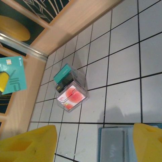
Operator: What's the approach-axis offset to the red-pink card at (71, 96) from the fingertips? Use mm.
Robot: 283 millimetres or so.
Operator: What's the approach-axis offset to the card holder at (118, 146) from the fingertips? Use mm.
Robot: 115 millimetres or so.
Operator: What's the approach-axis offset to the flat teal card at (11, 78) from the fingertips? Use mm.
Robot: 193 millimetres or so.
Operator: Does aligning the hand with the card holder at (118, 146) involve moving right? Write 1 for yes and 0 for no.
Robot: 1
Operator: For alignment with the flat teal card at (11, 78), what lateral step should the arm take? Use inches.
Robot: For the flat teal card at (11, 78): 6.9 inches left.
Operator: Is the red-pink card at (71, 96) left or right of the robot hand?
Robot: Confirmed: left.
